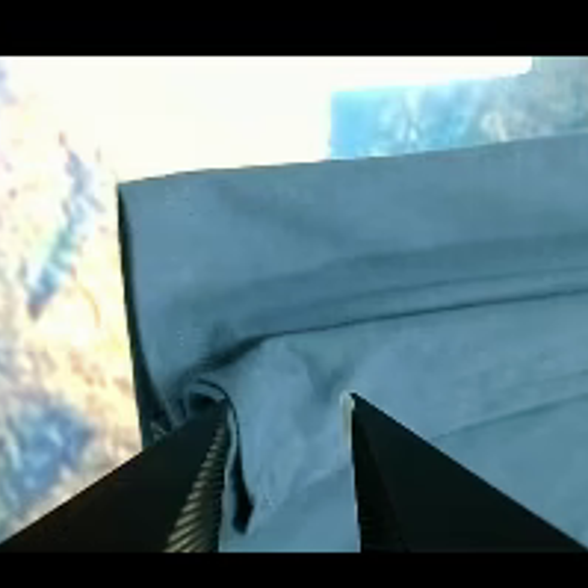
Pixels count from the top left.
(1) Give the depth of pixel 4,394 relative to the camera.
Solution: Roughly 237mm.
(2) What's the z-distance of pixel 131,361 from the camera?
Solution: Roughly 241mm.
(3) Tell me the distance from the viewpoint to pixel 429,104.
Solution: Roughly 255mm.
